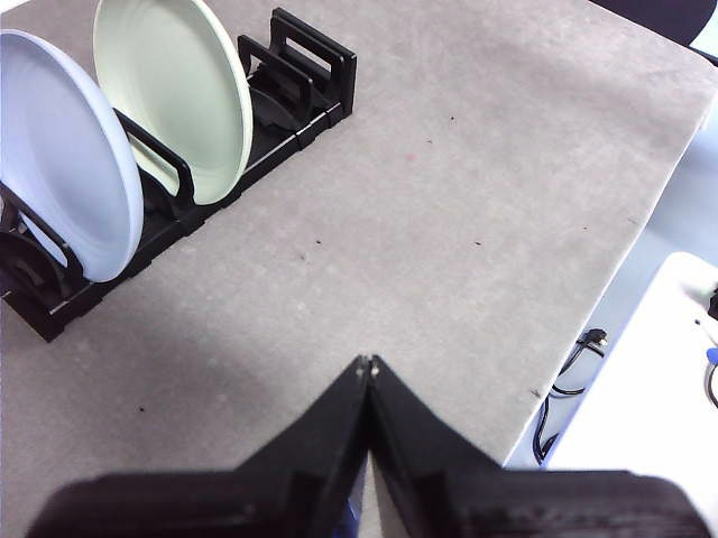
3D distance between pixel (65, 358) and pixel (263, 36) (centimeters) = 46.6
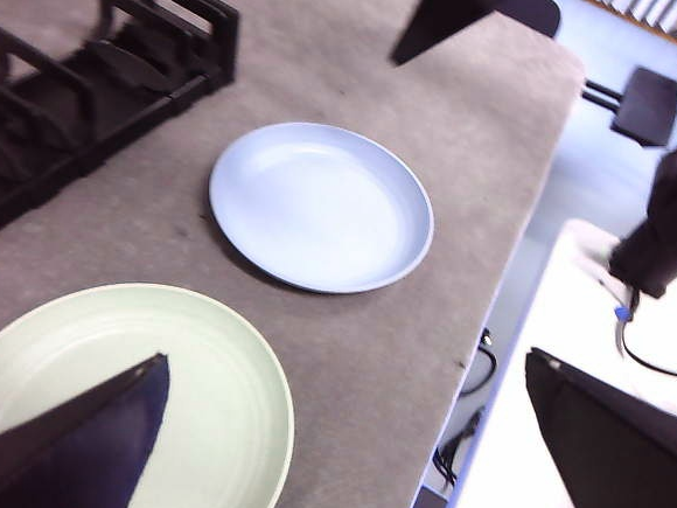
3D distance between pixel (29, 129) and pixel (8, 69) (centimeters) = 9.4
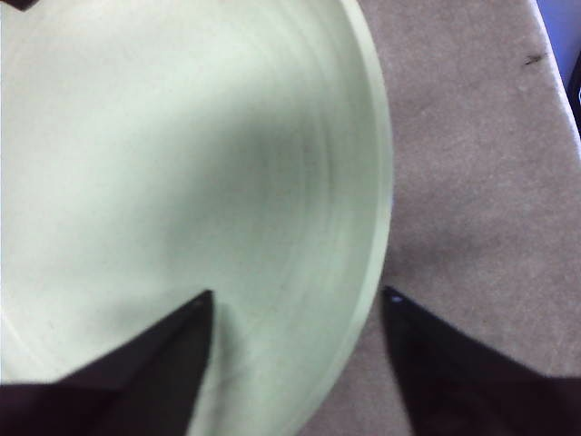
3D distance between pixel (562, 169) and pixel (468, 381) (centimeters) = 19.0
